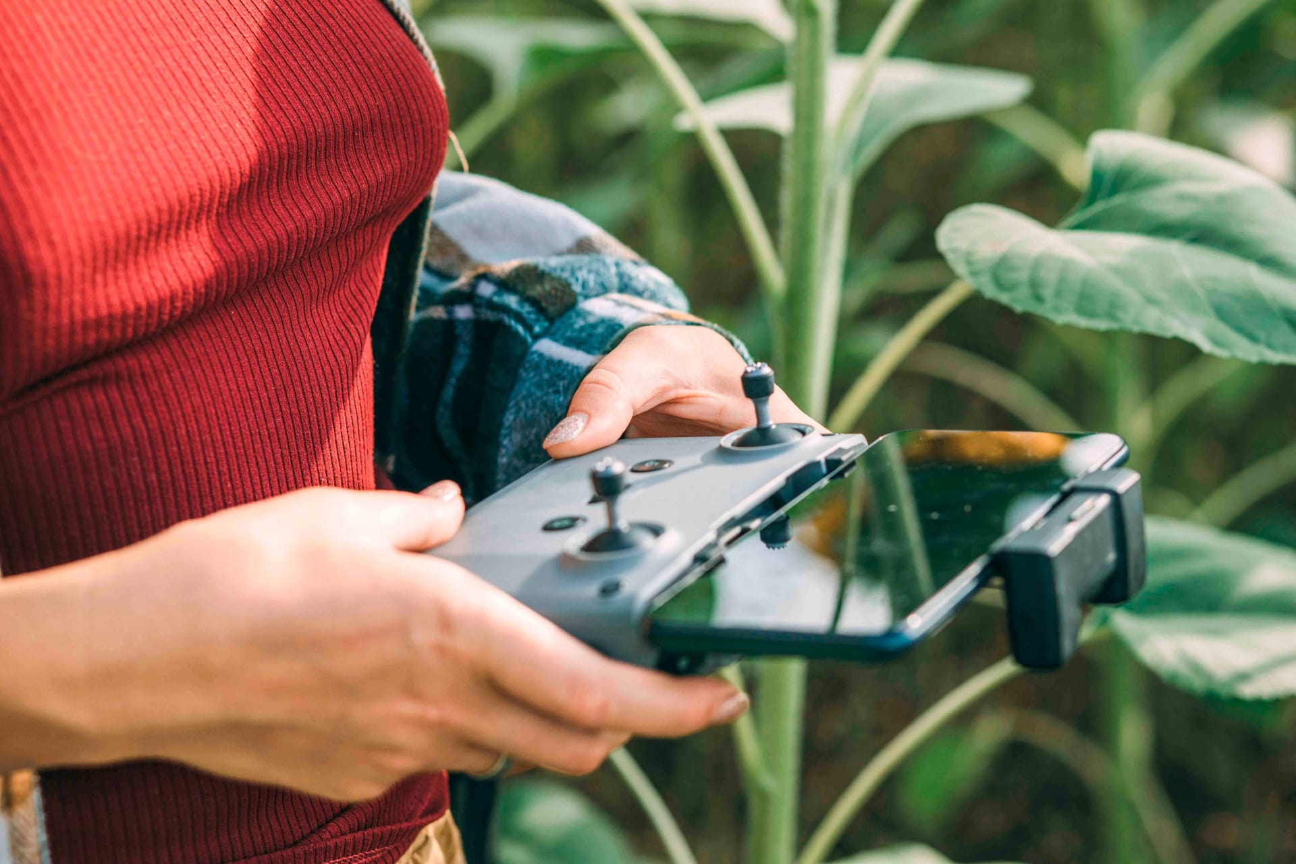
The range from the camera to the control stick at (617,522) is 45.1cm.
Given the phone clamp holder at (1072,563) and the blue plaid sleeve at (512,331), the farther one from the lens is the blue plaid sleeve.
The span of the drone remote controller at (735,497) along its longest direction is 18.1cm.
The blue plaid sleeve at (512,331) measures 12.5cm across.
